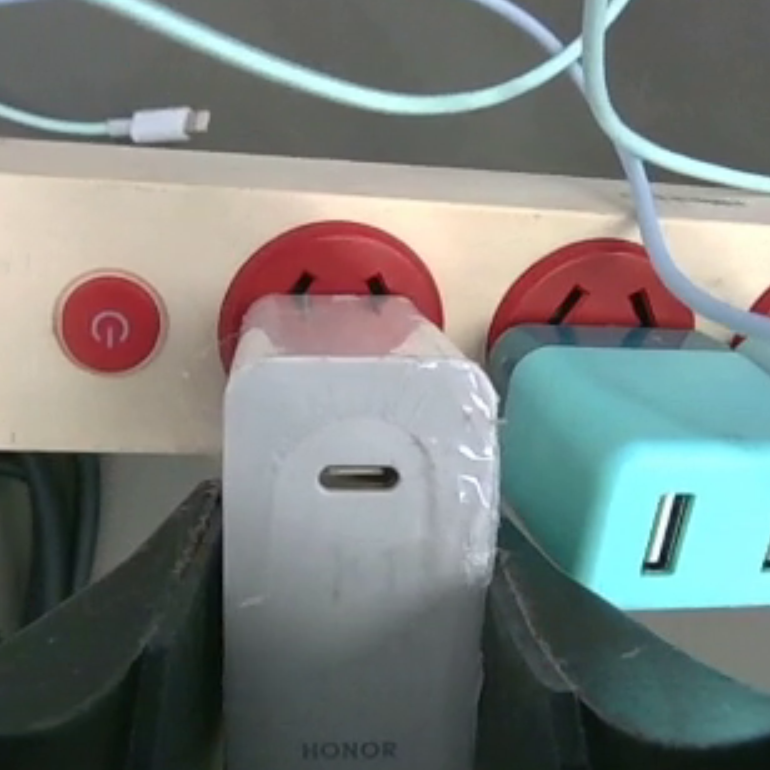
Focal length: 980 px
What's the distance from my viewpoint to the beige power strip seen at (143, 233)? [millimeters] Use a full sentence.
The z-distance from the camera to the beige power strip seen at (143, 233) is 147 millimeters.
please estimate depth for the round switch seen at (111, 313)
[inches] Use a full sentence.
In this image, the depth of the round switch seen at (111, 313) is roughly 6 inches.
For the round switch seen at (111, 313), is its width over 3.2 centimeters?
no
